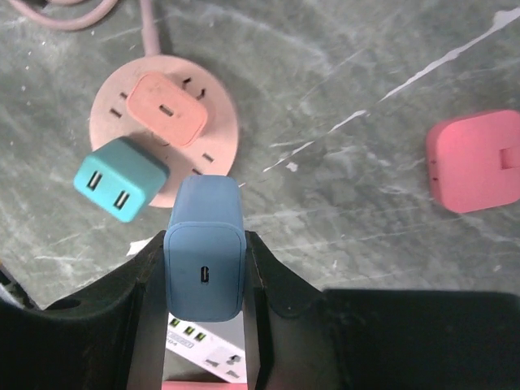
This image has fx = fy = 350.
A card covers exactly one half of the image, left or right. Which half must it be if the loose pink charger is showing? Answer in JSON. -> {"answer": "left"}
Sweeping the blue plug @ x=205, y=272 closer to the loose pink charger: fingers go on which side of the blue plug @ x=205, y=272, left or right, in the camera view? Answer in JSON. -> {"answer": "left"}
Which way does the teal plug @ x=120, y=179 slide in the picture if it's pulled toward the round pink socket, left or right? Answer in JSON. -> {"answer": "right"}
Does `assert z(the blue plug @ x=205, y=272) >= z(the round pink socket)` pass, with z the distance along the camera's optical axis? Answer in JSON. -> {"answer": "no"}
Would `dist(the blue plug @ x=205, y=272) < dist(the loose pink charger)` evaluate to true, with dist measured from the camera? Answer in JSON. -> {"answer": "yes"}
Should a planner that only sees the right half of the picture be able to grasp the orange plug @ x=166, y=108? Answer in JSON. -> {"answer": "no"}
